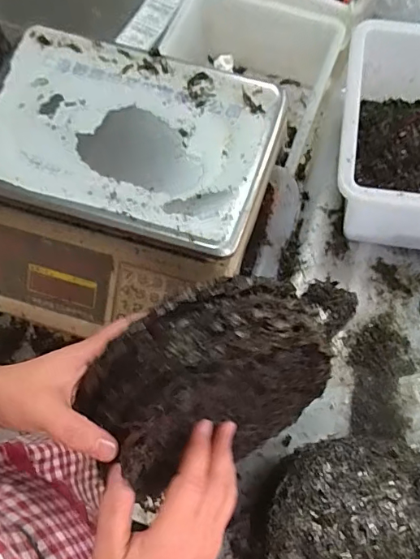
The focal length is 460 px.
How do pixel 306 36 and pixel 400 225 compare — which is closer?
pixel 400 225

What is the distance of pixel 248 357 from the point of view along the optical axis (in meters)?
0.276

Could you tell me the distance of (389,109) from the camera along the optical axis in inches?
28.54

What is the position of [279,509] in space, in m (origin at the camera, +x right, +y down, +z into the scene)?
(0.072, 0.239, 0.417)

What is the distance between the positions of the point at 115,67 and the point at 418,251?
17.30 inches

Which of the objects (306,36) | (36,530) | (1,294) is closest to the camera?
(36,530)

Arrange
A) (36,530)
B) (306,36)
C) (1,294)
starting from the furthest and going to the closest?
1. (306,36)
2. (1,294)
3. (36,530)

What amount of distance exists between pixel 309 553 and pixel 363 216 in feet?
1.291

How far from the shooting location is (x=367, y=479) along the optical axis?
42.1 centimetres

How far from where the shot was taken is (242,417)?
342 mm

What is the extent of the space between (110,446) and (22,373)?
8.9 centimetres

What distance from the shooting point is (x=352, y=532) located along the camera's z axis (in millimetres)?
392

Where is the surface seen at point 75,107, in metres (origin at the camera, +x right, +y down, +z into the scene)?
(-0.148, -0.172, 0.592)

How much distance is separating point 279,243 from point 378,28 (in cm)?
30.4

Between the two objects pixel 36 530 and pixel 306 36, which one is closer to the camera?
pixel 36 530

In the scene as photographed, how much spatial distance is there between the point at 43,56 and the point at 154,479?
526 millimetres

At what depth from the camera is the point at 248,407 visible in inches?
13.14

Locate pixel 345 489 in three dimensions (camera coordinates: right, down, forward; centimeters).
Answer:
(13.9, 21.8, 41.9)

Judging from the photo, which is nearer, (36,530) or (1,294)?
(36,530)

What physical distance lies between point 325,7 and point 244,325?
0.824 meters

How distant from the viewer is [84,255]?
1.780 ft

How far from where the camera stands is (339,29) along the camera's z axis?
2.952ft

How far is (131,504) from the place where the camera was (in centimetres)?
27.0
